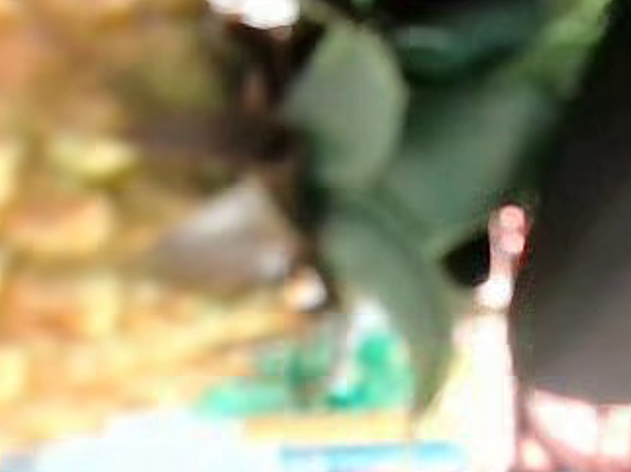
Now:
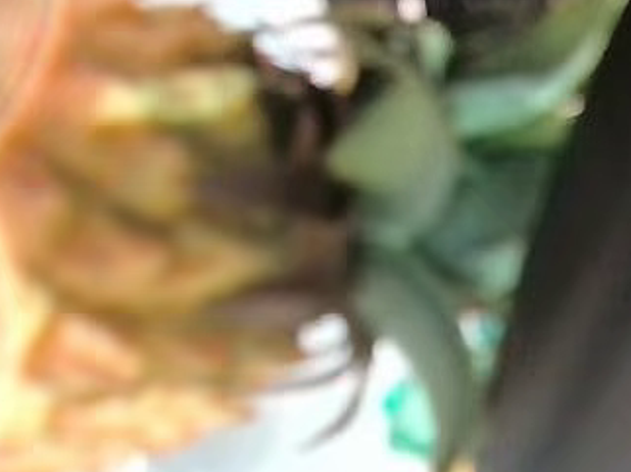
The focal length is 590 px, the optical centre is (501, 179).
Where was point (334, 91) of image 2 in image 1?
moved
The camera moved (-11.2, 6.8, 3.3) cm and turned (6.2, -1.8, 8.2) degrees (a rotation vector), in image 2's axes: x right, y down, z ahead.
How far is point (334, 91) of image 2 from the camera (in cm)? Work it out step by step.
Same point in image 1: it moved, so can't triangulate
Estimated depth ≈ 10.2 cm
